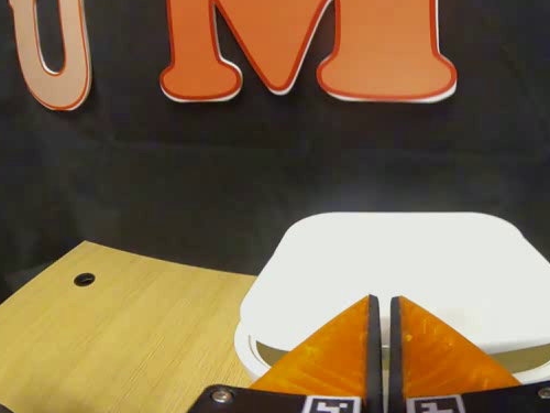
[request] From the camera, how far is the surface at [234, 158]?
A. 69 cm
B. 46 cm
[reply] B
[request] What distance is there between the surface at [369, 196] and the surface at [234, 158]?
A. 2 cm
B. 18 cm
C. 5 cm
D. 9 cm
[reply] B
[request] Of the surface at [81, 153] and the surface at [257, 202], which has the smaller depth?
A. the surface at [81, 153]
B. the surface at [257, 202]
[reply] B
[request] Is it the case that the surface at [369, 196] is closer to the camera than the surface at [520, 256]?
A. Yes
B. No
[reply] B
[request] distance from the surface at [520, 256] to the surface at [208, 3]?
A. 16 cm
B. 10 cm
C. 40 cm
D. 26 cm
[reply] C
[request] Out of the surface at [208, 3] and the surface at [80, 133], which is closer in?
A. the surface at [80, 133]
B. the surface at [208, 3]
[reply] B
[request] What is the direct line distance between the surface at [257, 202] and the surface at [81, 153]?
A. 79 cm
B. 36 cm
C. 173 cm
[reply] B
